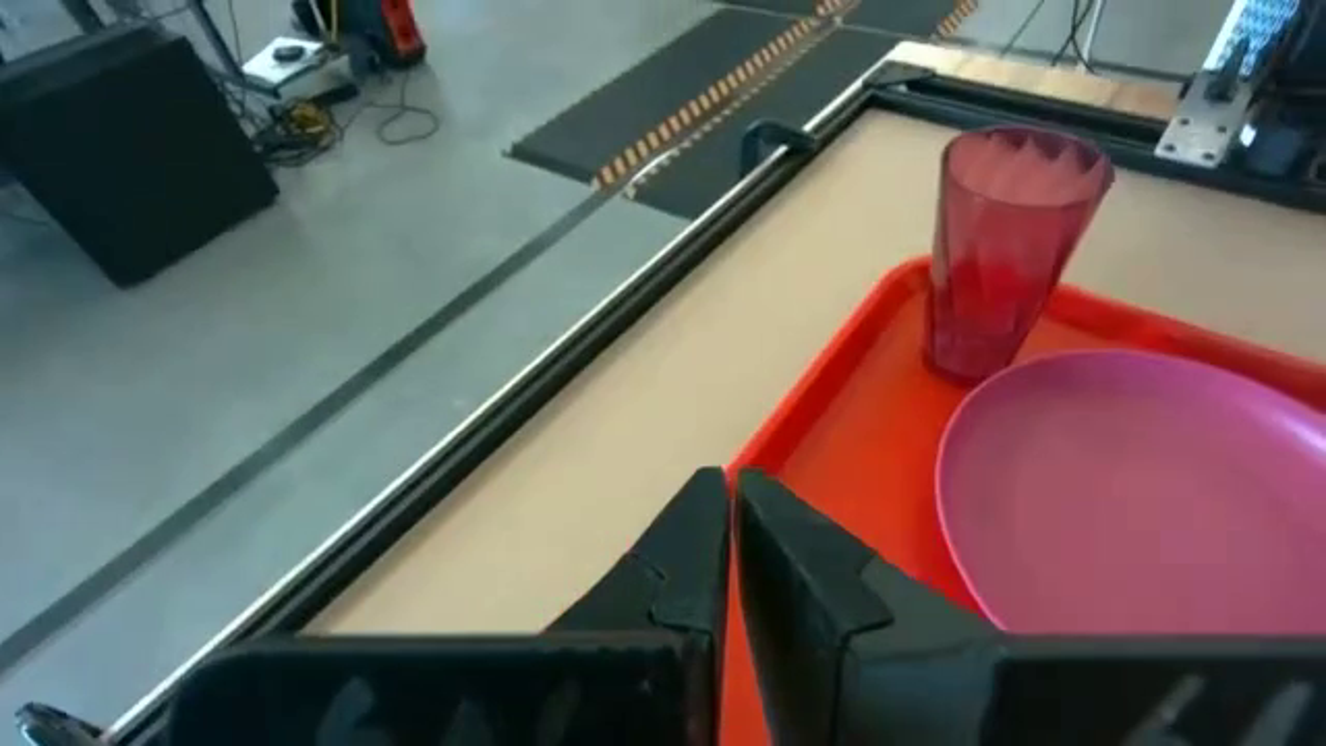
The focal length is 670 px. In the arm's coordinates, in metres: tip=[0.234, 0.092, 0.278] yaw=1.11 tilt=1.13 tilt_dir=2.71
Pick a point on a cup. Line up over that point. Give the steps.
Cup: pixel (1024, 177)
Where the gripper would land: below the image
Offset right in the image ≈ 0.200 m
Offset up in the image ≈ 0.316 m
Image right, in the arm's axes = (cos(yaw), sin(yaw)) = (cos(1.11), sin(1.11)) = (0.445, 0.896)
Image up, in the arm's axes = (-sin(yaw), cos(yaw)) = (-0.896, 0.445)
Move = offset right × image right + offset up × image up = 0.200 × (0.445, 0.896) + 0.316 × (-0.896, 0.445) = (-0.194, 0.320) m
New position = tip + move = (0.234, 0.092) + (-0.194, 0.320) = (0.040, 0.412) m
Length of the move = √((-0.194)² + 0.320²) = 0.374 m
Already lined up (within 0.02 m)? 0.374 ≥ 0.02, so no
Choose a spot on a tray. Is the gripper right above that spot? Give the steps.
Tray: pixel (844, 442)
Where the gripper would land: below the image
Offset right in the image ≈ 0.092 m
Offset up in the image ≈ 0.235 m
Image right, in the arm's axes = (cos(yaw), sin(yaw)) = (cos(1.11), sin(1.11)) = (0.445, 0.896)
Image up, in the arm's axes = (-sin(yaw), cos(yaw)) = (-0.896, 0.445)
Move = offset right × image right + offset up × image up = 0.092 × (0.445, 0.896) + 0.235 × (-0.896, 0.445) = (-0.170, 0.187) m
New position = tip + move = (0.234, 0.092) + (-0.170, 0.187) = (0.064, 0.279) m
Length of the move = √((-0.170)² + 0.187²) = 0.253 m
Lined up (within 0.02 m)? 0.253 ≥ 0.02, so no
